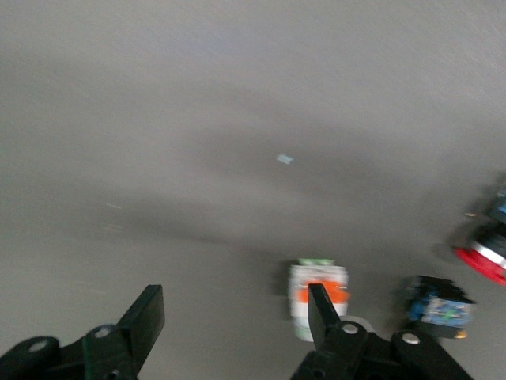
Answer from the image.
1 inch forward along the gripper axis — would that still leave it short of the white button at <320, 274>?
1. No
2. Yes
2.

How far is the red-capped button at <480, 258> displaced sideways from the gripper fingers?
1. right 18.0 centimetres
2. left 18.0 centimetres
1.

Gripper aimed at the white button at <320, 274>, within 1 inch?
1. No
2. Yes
1.

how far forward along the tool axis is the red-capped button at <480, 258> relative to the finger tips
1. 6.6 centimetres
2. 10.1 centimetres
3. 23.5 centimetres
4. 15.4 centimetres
1.

